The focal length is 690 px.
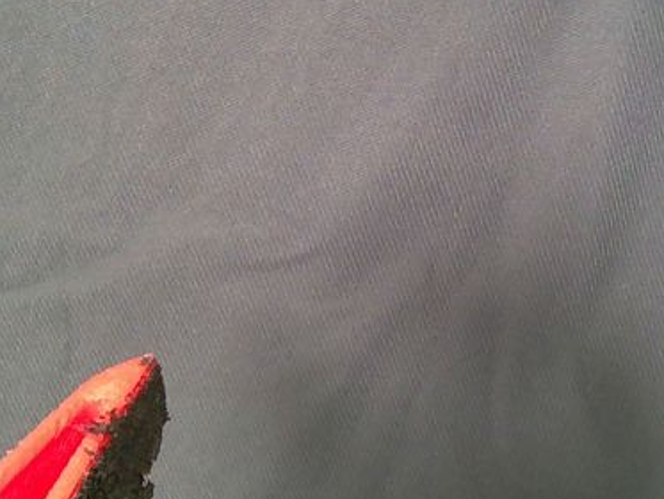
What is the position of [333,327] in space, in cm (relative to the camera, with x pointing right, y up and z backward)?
(0.1, -1.8, -16.5)

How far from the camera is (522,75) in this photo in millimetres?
153

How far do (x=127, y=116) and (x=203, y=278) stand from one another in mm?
41

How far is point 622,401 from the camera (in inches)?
6.52

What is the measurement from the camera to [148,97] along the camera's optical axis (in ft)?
0.515

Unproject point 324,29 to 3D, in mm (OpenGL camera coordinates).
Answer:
(-1, 49, -153)

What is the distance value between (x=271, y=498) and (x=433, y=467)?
41 millimetres

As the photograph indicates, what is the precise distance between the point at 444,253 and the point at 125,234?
75 millimetres

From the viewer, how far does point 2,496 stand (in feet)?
0.228

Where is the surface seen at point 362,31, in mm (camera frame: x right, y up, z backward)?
(7, 49, -153)

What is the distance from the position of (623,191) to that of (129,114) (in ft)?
0.379

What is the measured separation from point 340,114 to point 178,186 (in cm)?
4.1

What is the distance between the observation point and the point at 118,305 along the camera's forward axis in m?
0.166

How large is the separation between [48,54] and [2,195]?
0.112 feet

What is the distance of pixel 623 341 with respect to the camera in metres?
0.163

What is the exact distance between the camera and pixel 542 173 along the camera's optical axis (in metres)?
0.156

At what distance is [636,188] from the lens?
0.156 metres

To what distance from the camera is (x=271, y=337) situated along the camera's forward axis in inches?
6.54
